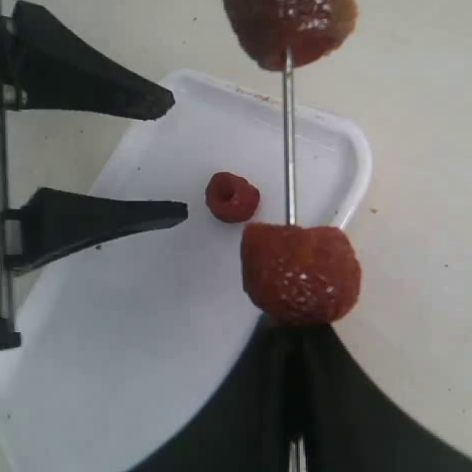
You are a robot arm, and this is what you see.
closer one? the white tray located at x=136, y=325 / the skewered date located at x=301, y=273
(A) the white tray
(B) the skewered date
(B)
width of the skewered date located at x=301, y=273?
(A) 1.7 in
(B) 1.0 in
(B)
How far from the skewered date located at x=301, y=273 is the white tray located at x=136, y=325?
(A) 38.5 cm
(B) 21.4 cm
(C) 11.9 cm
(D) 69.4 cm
(B)
